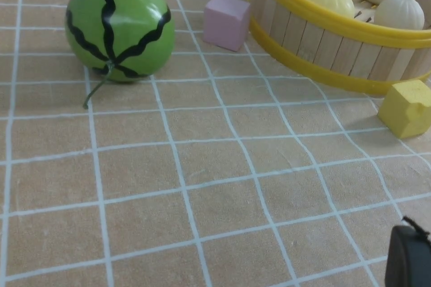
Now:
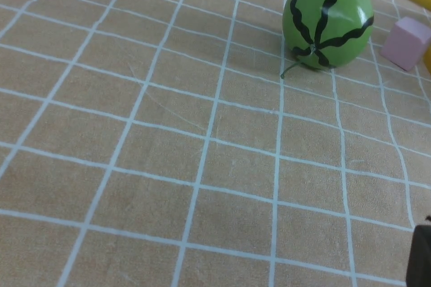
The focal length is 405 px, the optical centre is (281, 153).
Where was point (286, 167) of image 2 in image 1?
[114, 212]
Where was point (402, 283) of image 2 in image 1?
out of view
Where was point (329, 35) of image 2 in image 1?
[122, 46]
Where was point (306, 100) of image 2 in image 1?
[126, 123]
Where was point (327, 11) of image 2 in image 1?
[110, 21]
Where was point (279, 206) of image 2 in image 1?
[113, 263]
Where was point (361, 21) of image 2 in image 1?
[156, 20]
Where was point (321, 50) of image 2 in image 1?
[121, 63]
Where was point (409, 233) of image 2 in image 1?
[267, 230]
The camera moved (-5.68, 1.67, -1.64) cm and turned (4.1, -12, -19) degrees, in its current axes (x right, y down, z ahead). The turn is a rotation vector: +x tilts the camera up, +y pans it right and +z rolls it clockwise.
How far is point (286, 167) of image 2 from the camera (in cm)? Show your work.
In image 1: (114, 212)
Lens distortion: small
Corrected for the turn = (114, 212) rotated by (-4.1, 12, 19) degrees = (190, 196)
Shift in x = 190 - 286 = -96 px
Pixels from centre = 190 - 281 = -91 px
Depth = (focal length * move right - pixels from centre * move ahead) / shift = (405 * (-5.68) - (-91) * (-1.64)) / (-96) = (-2300.4 - 149.24) / (-96) = -2449.64 / (-96) = 25.5 cm
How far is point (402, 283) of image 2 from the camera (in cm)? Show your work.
In image 1: out of view, so can't triangulate
Depth by eye ≈ 23.1 cm
